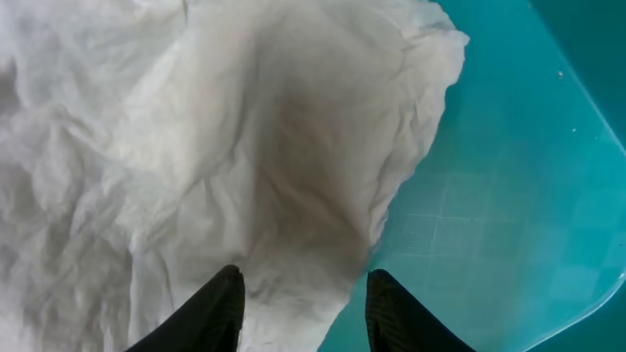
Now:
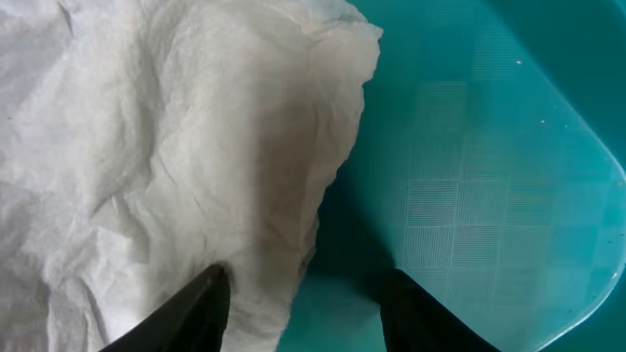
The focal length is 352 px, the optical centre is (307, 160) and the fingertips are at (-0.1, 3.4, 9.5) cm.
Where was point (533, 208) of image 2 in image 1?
[556, 210]
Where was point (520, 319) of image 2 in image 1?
[531, 310]
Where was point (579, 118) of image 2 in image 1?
[607, 130]
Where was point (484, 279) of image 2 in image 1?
[503, 270]
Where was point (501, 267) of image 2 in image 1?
[520, 260]
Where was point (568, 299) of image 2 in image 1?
[576, 295]
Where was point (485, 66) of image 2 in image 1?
[531, 75]
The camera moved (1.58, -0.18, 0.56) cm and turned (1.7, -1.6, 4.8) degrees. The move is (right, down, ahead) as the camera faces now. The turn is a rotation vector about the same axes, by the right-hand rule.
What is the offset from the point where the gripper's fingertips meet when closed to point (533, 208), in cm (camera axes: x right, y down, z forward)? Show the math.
In image 1: (556, 210)
Lens distortion: small
With the camera's turn undone = (556, 210) rotated by (-1.7, 1.6, -4.8) degrees = (576, 200)
Disparity in x = 576 − 533 = 43 px
Pixels from centre = 576 − 307 = 269 px
Depth = (focal length × move right − pixels from centre × move ahead) / disparity = (352 × 1.58 − 269 × 0.56) / 43 = (556.16 − 150.64) / 43 = 405.52 / 43 = 9.4 cm
Right of the camera = (x − centre x) × depth / focal length = (533 − 307) × 9.4 / 352 = 6.0 cm
Down from the camera = (y − centre y) × depth / focal length = (208 − 160) × 9.4 / 352 = 1.3 cm
Offset = (right, down, depth) − fingertips = (6.0, 1.3, 9.4) − (-0.1, 3.4, 9.5) = (6.1, -2.1, -0.1) cm
Is that point where the fingertips would close? no
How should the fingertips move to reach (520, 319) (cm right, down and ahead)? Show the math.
In image 1: (531, 310)
Lens distortion: small
With the camera's turn undone = (531, 310) rotated by (-1.7, 1.6, -4.8) degrees = (561, 305)
Disparity in x = 561 − 520 = 41 px
Pixels from centre = 561 − 307 = 254 px
Depth = (focal length × move right − pixels from centre × move ahead) / disparity = (352 × 1.58 − 254 × 0.56) / 41 = (556.16 − 142.24) / 41 = 413.92 / 41 = 10.1 cm
Right of the camera = (x − centre x) × depth / focal length = (520 − 307) × 10.1 / 352 = 6.1 cm
Down from the camera = (y − centre y) × depth / focal length = (319 − 160) × 10.1 / 352 = 4.6 cm
Offset = (right, down, depth) − fingertips = (6.1, 4.6, 10.1) − (-0.1, 3.4, 9.5) = (6.2, 1.2, 0.6) cm
Is that point where the fingertips would close? no
